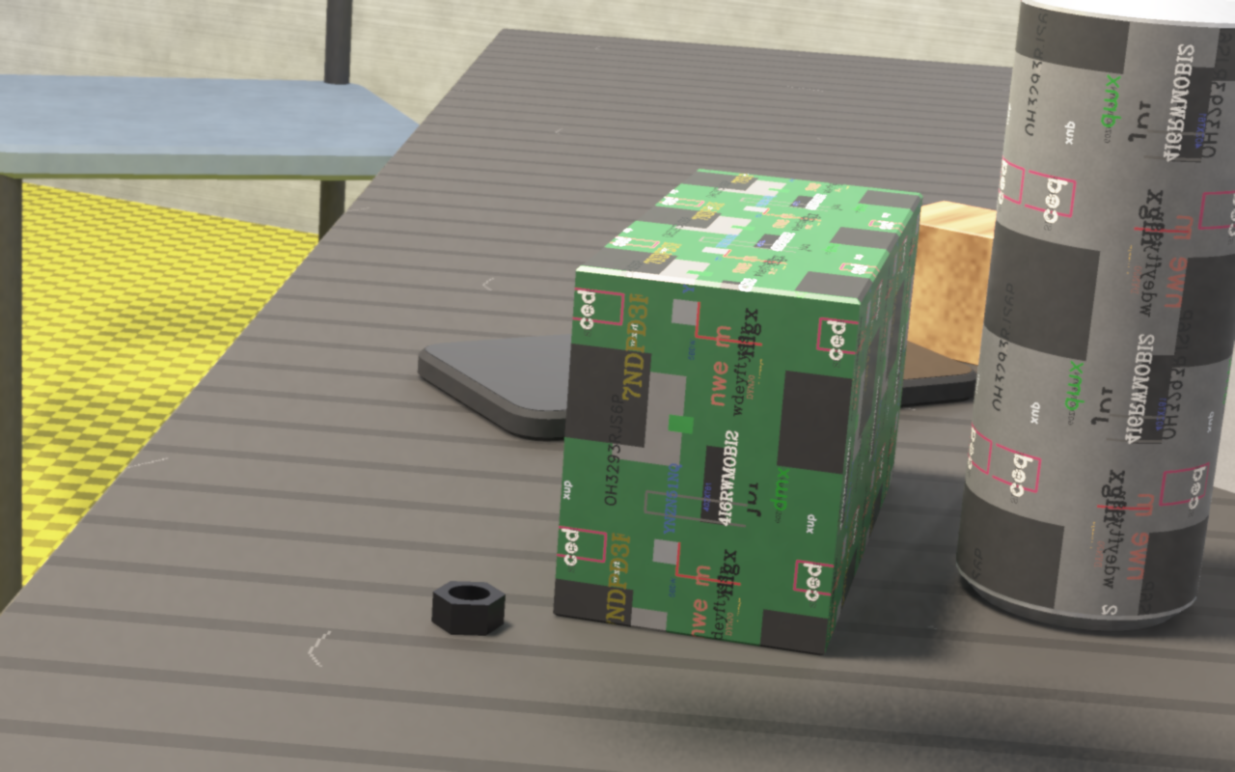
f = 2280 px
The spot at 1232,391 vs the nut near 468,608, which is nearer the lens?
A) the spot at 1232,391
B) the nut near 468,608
B) the nut near 468,608

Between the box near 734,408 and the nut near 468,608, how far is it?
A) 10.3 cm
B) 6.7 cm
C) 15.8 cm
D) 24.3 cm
B) 6.7 cm

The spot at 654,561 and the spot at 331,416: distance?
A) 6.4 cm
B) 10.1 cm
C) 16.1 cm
C) 16.1 cm

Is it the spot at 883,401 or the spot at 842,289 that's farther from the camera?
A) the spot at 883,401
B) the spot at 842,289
A) the spot at 883,401

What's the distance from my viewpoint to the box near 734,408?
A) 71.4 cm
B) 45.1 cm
B) 45.1 cm

